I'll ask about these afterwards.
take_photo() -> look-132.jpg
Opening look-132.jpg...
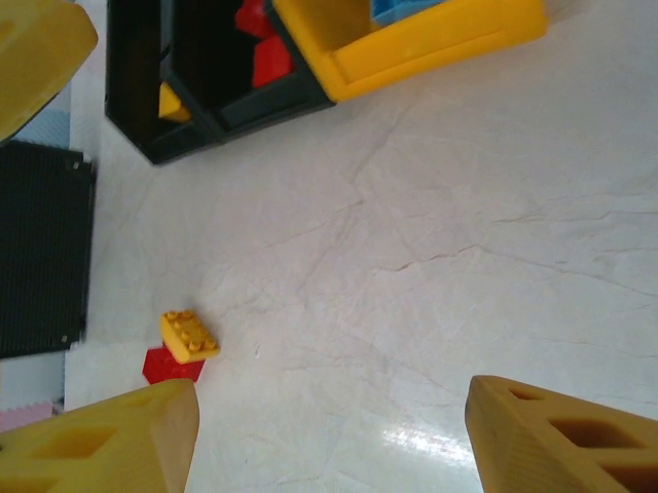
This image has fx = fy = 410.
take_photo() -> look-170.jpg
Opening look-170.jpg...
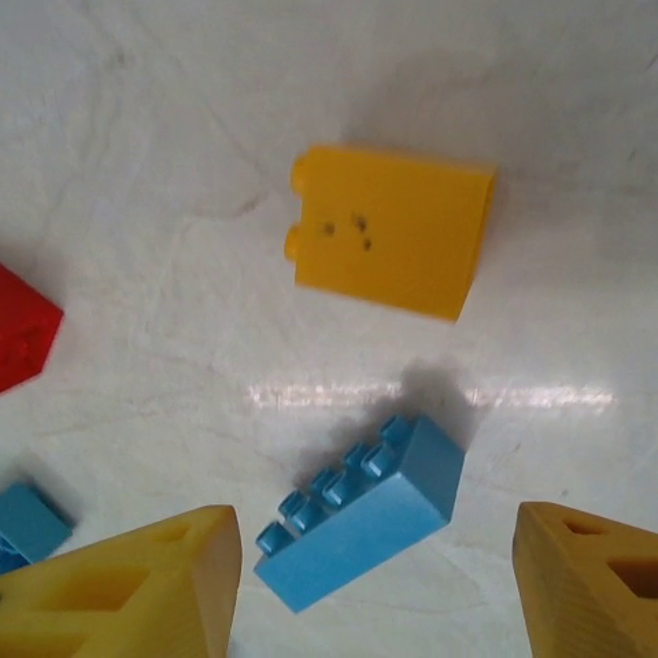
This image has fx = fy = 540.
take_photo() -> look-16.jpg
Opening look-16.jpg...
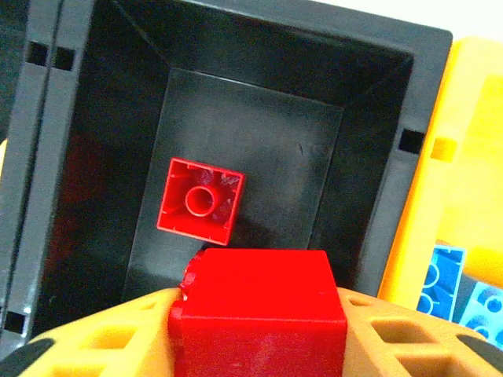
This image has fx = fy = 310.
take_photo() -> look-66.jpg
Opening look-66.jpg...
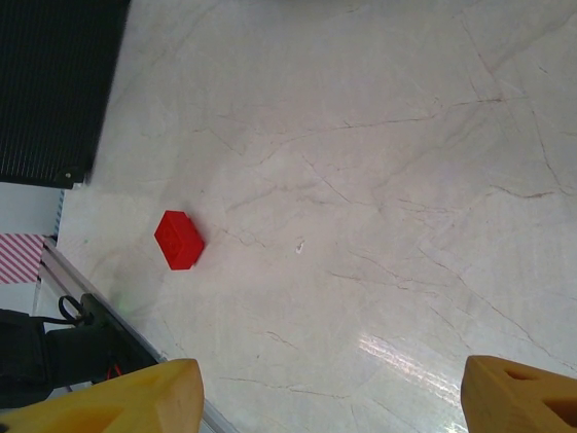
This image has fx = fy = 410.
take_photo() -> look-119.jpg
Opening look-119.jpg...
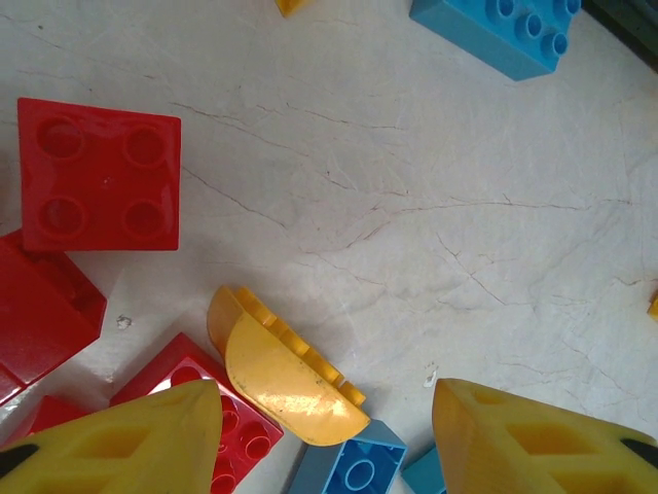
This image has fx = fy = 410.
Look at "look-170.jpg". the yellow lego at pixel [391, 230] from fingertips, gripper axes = 4 mm to the right, 41 mm up, 43 mm forward
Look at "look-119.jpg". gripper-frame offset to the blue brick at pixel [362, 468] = 15 mm to the right, 74 mm down, 35 mm forward
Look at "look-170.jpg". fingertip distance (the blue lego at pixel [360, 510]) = 50 mm
